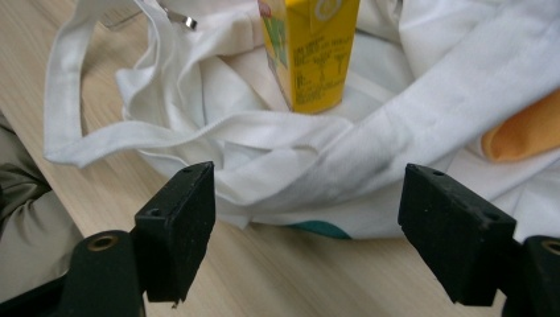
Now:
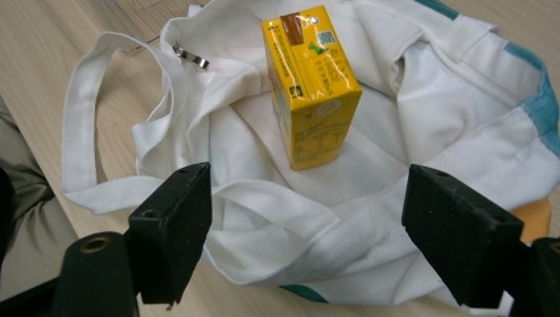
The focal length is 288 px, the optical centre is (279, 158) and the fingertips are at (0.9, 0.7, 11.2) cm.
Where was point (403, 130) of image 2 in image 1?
[409, 58]
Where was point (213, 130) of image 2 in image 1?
[206, 86]
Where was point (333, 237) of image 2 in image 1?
[348, 143]
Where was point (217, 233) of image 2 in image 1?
[219, 174]
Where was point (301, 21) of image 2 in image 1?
out of view
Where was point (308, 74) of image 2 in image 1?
out of view
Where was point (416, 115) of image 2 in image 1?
[422, 39]
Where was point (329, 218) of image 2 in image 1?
[341, 126]
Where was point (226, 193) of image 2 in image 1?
[223, 133]
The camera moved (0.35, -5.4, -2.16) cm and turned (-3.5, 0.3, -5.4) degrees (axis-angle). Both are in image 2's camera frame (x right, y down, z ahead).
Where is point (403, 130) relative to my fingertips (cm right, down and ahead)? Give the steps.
In image 1: (409, 58)
Lens distortion: small
Corrected for the turn = (409, 58) rotated by (3.5, -0.3, 5.4) degrees = (420, 51)
Parallax in y = 51 - 130 = -79 px
Pixels from centre = 51 - 158 = -107 px
Depth = (focal length · move down - pixels from centre · move ahead) / parallax = (288 · (-5.4) - (-107) · (-2.16)) / (-79) = (-1555.2 - 231.12) / (-79) = -1786.32 / (-79) = 22.6 cm
Right of the camera = (x - centre x) · depth / focal length = (403 - 279) · 22.6 / 288 = 9.7 cm
Down from the camera = (y - centre y) · depth / focal length = (130 - 158) · 22.6 / 288 = -2.2 cm
From the fingertips = (right, down, depth) - fingertips = (9.7, -2.2, 22.6) - (0.9, 0.7, 11.2) = (8.8, -2.9, 11.4) cm
Would the fingertips close on that exact spot? no
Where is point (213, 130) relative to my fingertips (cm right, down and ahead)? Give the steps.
In image 1: (206, 86)
Lens distortion: small
Corrected for the turn = (206, 86) rotated by (3.5, -0.3, 5.4) degrees = (211, 60)
Parallax in y = 60 - 130 = -70 px
Pixels from centre = 60 - 158 = -98 px
Depth = (focal length · move down - pixels from centre · move ahead) / parallax = (288 · (-5.4) - (-98) · (-2.16)) / (-70) = (-1555.2 - 211.68) / (-70) = -1766.88 / (-70) = 25.2 cm
Right of the camera = (x - centre x) · depth / focal length = (213 - 279) · 25.2 / 288 = -5.8 cm
Down from the camera = (y - centre y) · depth / focal length = (130 - 158) · 25.2 / 288 = -2.5 cm
From the fingertips = (right, down, depth) - fingertips = (-5.8, -2.5, 25.2) - (0.9, 0.7, 11.2) = (-6.7, -3.2, 14.0) cm
Would the fingertips close on that exact spot? no
